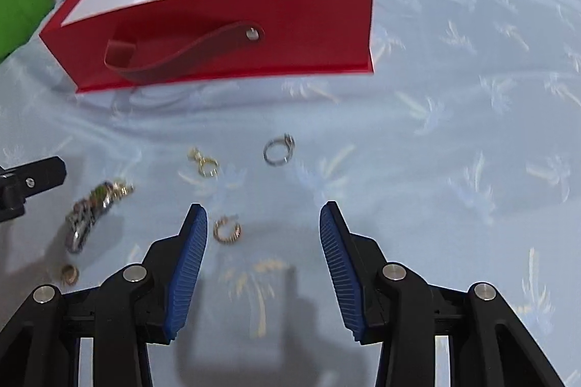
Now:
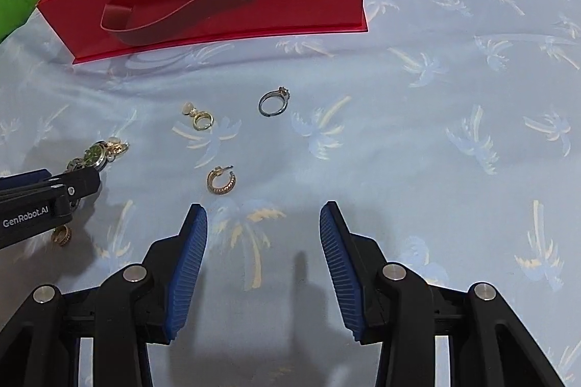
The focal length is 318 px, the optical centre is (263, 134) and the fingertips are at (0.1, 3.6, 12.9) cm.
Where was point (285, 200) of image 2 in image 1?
[289, 251]
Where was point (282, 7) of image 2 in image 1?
[289, 47]
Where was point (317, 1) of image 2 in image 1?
[324, 43]
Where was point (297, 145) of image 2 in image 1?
[302, 196]
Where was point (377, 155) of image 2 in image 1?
[380, 206]
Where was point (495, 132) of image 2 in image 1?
[496, 180]
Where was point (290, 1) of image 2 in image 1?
[296, 42]
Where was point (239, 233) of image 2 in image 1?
[245, 282]
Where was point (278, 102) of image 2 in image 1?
[283, 150]
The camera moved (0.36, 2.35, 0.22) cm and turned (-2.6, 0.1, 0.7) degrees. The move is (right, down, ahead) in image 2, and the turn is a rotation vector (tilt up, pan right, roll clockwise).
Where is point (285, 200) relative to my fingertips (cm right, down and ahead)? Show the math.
Same point in image 1: (289, 251)
Lens distortion: too large to triangulate
Depth by eye: about 18.1 cm
Right of the camera = (x - centre x) * depth / focal length = (285 - 263) * 18.1 / 318 = 1.3 cm
Down from the camera = (y - centre y) * depth / focal length = (200 - 134) * 18.1 / 318 = 3.8 cm
From the fingertips = (right, down, depth) - fingertips = (1.3, 3.8, 18.1) - (0.1, 3.6, 12.9) = (1.2, 0.2, 5.2) cm
Between the fingers? no
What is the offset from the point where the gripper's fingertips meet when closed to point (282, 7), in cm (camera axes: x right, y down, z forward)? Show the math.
Same point in image 1: (289, 47)
Lens distortion: too large to triangulate
Depth by eye: about 25.2 cm
Right of the camera: about 1.6 cm
Down from the camera: about -10.7 cm
From the fingertips = (right, down, depth) - fingertips = (1.6, -10.7, 25.2) - (0.1, 3.6, 12.9) = (1.5, -14.3, 12.3) cm
Between the fingers? no
